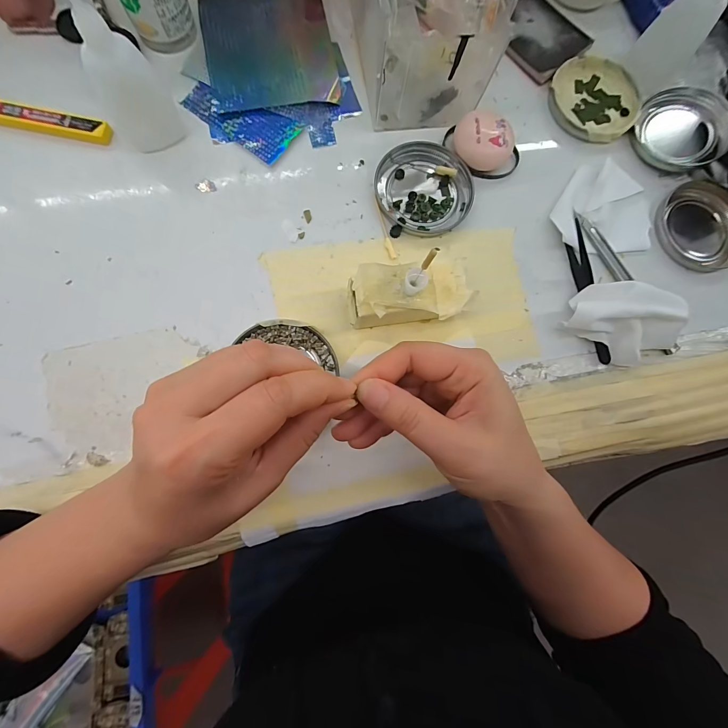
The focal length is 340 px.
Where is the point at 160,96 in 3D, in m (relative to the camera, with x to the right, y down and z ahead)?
(-0.146, -0.193, 0.242)

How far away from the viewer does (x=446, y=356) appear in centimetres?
17.6

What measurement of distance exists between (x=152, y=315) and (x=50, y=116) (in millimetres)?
173

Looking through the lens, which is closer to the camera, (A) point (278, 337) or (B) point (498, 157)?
(A) point (278, 337)

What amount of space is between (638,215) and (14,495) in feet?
1.69

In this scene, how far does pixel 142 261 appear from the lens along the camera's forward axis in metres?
0.25

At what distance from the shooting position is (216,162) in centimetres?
26.9

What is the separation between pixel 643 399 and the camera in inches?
10.15

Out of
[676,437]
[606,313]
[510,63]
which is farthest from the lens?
[510,63]

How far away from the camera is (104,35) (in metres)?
0.20

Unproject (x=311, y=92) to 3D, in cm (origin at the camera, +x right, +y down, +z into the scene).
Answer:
(-4.4, -22.7, 28.1)

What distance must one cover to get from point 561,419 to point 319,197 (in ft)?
0.84

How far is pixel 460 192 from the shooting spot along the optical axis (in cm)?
28.2

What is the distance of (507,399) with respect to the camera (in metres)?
0.18

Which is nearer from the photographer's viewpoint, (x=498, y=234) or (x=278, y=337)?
(x=278, y=337)

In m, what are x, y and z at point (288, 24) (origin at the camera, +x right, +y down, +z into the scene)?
(-0.065, -0.294, 0.291)

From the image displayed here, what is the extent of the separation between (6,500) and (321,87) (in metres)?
0.38

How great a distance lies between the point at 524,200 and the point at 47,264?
0.37m

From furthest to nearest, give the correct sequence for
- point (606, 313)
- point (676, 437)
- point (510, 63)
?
point (510, 63), point (676, 437), point (606, 313)

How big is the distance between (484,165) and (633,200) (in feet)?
0.44

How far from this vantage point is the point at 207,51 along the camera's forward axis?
27.9 centimetres

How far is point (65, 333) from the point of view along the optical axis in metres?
0.24
